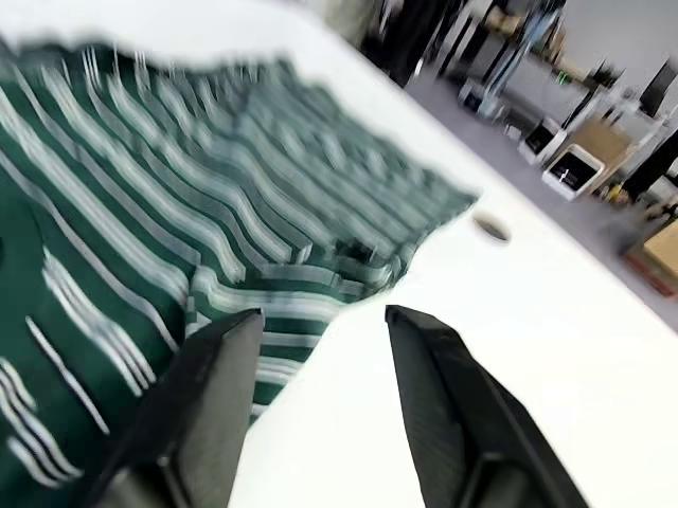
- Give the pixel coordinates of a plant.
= No plant in view
- Find the shirt and give the pixel.
= (139, 212)
- Work out how far the spot at pixel (207, 410) is from the camera's viewpoint. Use meters. Roughly is fine. Leave out the unit.
= 0.06
